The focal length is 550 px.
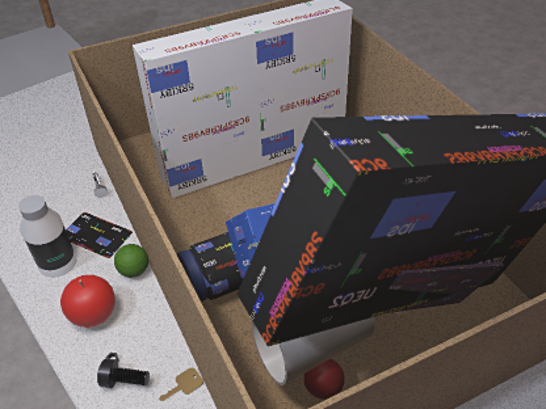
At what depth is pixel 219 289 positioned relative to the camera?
635 mm

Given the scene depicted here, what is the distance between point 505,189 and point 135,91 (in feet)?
1.914

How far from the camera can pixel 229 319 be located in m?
0.651

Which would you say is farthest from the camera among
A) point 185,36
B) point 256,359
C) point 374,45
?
point 374,45

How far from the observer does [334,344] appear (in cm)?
54.1

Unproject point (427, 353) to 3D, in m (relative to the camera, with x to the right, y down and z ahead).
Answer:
(0.121, 0.118, 0.436)

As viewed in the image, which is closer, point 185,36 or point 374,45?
point 185,36

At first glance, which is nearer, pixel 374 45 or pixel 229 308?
pixel 229 308

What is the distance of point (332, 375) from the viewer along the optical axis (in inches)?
21.95

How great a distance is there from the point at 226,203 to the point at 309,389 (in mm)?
313

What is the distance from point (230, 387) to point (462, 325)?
32.8 centimetres

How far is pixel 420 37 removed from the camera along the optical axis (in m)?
2.712

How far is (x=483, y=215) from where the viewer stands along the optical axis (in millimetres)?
463

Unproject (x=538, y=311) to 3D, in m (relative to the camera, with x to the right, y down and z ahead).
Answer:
(0.233, 0.094, 0.489)

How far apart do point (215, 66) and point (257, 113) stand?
101mm

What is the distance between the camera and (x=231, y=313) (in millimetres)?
657

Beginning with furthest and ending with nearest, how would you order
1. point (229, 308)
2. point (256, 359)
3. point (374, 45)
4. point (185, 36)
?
point (374, 45) > point (185, 36) > point (229, 308) > point (256, 359)

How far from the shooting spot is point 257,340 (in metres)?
0.582

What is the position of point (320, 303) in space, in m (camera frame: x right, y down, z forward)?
(0.037, 0.077, 0.428)

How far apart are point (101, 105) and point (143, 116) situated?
0.071m

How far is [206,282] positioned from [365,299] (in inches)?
8.82

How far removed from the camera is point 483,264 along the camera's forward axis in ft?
1.770
